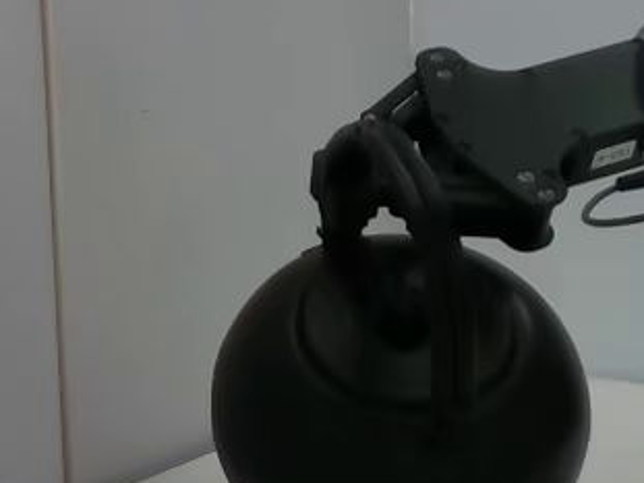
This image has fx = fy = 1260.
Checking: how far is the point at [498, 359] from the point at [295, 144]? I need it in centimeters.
Approximately 47.1 cm.
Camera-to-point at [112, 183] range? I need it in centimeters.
Approximately 68.2 cm.
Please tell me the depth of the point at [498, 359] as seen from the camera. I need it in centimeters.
Approximately 38.0 cm.
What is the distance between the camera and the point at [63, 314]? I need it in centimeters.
Approximately 65.5 cm.
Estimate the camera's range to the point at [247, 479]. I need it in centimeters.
Approximately 39.0 cm.
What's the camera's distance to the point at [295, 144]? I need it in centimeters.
Approximately 83.5 cm.
